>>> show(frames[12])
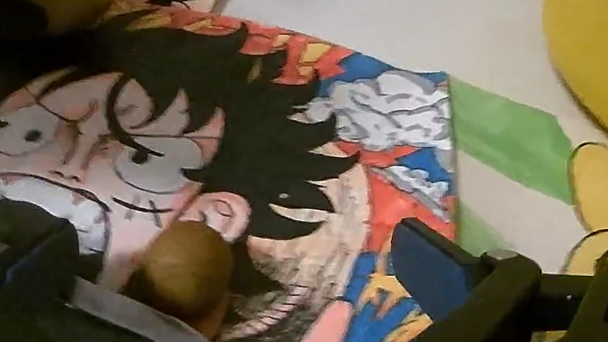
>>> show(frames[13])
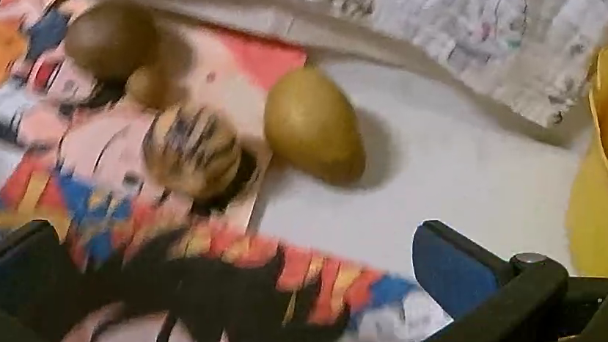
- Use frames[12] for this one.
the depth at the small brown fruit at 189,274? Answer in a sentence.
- The small brown fruit at 189,274 is at a depth of 15.2 centimeters.
